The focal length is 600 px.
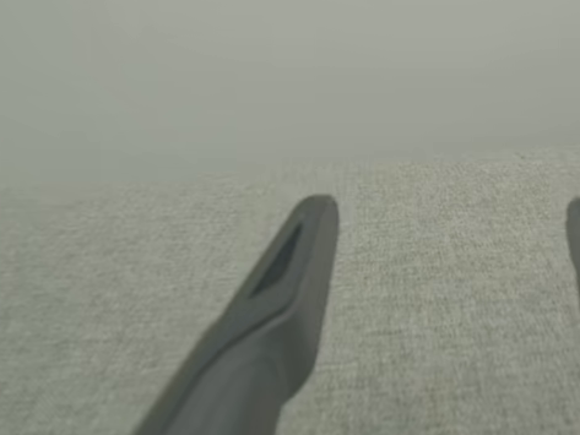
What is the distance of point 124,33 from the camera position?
0.52 m

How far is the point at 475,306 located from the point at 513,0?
0.38m

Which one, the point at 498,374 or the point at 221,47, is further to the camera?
the point at 221,47

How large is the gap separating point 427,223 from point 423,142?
34.5 cm

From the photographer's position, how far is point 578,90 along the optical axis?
1.594ft

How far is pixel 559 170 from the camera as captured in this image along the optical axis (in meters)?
0.22

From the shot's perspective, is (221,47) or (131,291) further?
(221,47)

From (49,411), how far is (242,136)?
0.41m

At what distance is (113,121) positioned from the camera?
565 mm

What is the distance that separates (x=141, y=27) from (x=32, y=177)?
0.18 m

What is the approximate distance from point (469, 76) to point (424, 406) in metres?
0.41

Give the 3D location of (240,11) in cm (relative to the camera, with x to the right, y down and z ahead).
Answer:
(-3.8, -16.2, 49.4)

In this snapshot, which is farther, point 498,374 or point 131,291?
point 131,291

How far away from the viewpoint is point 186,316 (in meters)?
0.18

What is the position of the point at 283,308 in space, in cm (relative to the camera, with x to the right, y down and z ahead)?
(0.0, 1.2, 8.2)

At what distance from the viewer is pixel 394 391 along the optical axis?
13.8 cm

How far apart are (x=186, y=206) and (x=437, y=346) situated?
124mm

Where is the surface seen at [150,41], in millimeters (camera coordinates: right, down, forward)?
(-108, -141, 520)

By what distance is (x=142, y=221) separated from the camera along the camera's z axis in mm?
236

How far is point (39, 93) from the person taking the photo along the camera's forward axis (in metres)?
0.56

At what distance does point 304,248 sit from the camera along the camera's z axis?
9.2cm

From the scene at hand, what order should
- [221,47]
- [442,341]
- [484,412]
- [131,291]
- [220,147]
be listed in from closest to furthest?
[484,412] < [442,341] < [131,291] < [221,47] < [220,147]

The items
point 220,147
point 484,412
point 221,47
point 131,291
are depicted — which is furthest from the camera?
point 220,147
